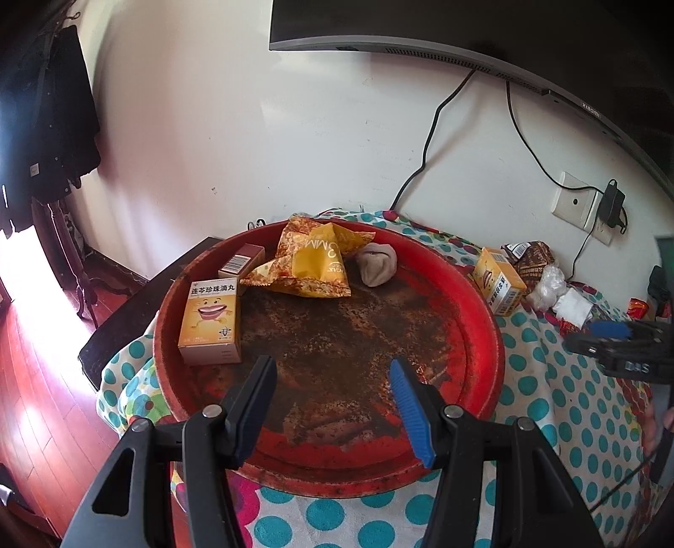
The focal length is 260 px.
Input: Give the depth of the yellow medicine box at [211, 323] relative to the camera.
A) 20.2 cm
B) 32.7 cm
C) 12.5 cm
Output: A)
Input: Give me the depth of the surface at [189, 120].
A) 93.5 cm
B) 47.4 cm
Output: B)
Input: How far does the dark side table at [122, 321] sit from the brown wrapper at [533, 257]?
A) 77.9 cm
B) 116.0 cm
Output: A)
